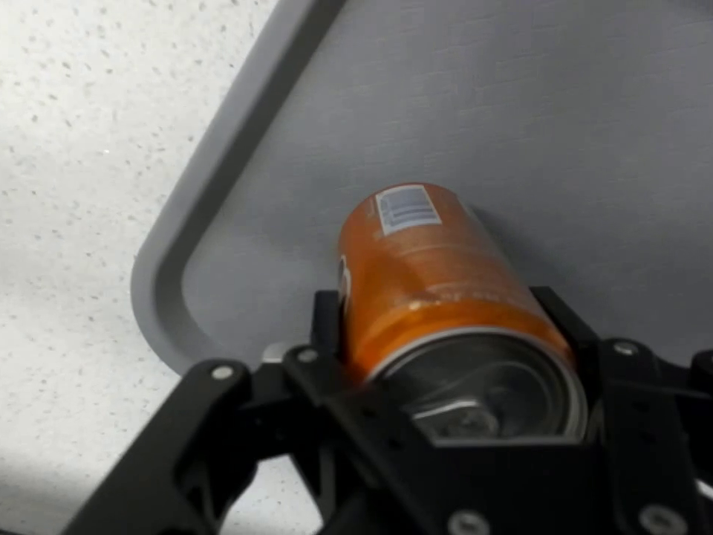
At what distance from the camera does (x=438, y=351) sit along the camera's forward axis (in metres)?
0.127

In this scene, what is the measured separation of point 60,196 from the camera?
0.811 ft

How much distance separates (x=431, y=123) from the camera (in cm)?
22.8

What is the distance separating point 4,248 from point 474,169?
228 mm

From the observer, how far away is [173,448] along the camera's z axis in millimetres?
92

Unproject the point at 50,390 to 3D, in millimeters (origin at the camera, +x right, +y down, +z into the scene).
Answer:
(-175, 70, 303)

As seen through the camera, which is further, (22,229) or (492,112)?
(22,229)

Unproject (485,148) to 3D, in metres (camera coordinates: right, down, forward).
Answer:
(0.055, -0.051, 0.233)

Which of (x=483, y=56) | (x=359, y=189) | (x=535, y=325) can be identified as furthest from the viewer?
(x=359, y=189)

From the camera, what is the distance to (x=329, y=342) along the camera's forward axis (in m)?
0.139

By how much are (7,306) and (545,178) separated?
0.898 feet

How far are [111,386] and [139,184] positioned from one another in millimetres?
125

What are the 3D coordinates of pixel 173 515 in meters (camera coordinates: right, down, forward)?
(-0.027, 0.036, 0.078)

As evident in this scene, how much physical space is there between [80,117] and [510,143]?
0.608ft

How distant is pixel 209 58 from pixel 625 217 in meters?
0.193

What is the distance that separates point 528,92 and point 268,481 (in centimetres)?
26.6

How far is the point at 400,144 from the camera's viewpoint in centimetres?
23.2

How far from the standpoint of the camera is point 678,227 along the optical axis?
249mm

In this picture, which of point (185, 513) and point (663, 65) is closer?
point (185, 513)

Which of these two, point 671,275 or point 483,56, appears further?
point 671,275

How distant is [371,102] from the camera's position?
0.224 metres

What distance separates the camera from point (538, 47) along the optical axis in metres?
0.214

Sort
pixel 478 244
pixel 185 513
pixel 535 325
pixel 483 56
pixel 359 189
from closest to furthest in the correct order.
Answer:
pixel 185 513, pixel 535 325, pixel 478 244, pixel 483 56, pixel 359 189
